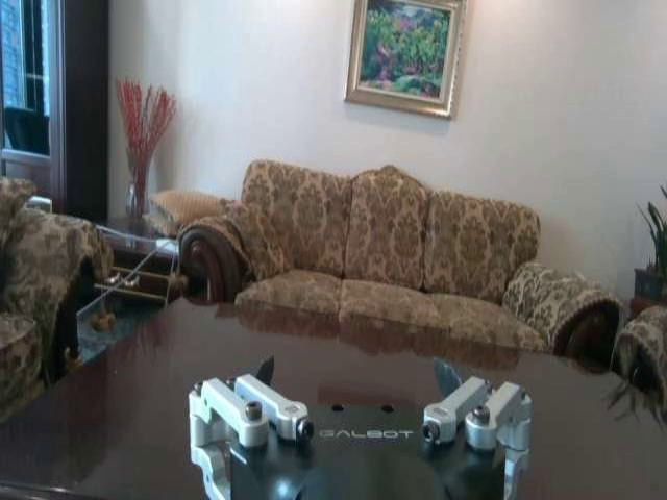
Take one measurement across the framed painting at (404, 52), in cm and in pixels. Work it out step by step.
Physical size ~ 78.1 cm
Opposite edges: (352, 47), (457, 59)
Size in pixels = sqrt((457 - 352)**2 + (59 - 47)**2) = 106 px
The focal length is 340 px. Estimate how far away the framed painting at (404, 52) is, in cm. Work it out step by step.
Distance = focal length * physical size / size in pixels = 340 * 78.1 / 106 = 250.5 cm
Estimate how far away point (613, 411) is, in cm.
102.2
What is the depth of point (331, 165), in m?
2.62
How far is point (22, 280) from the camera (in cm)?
119.9
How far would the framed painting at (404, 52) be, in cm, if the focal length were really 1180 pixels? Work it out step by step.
Distance = focal length * physical size / size in pixels = 1180 * 78.1 / 106 = 869.4 cm
